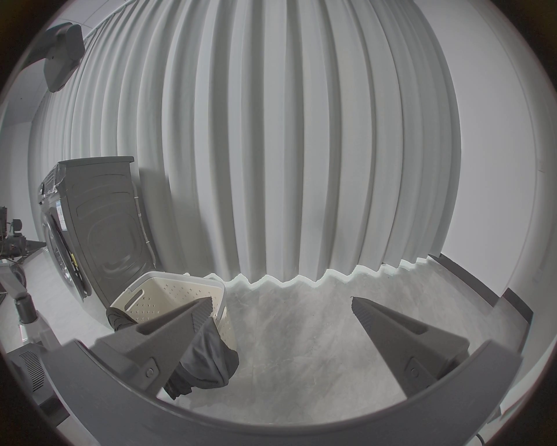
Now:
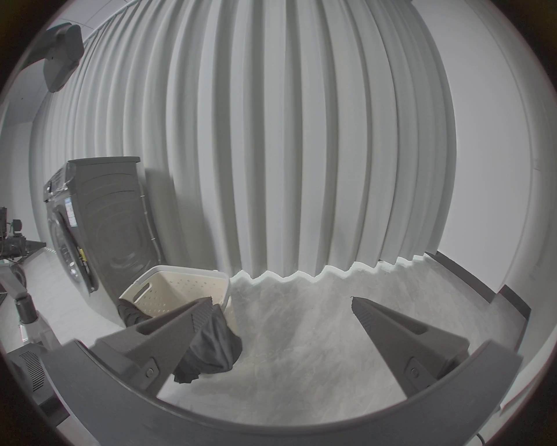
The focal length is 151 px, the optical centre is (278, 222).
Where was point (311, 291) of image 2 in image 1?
[312, 296]
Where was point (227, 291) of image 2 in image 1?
[223, 300]
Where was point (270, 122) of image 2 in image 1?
[270, 120]
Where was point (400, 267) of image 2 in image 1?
[403, 270]
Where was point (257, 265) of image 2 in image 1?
[255, 269]
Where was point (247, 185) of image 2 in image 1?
[244, 185]
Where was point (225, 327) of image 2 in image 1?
[219, 343]
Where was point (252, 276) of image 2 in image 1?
[251, 280]
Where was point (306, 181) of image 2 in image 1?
[307, 182]
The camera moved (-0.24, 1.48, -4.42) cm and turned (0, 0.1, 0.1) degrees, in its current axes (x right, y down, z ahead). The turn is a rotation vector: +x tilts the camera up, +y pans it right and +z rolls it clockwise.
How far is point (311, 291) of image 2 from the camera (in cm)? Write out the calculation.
In image 1: (312, 296)
Lens distortion: too large to triangulate
Depth: about 87.5 cm
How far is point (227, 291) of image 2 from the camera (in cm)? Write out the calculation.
In image 1: (223, 300)
Lens distortion: too large to triangulate
Depth: about 44.3 cm
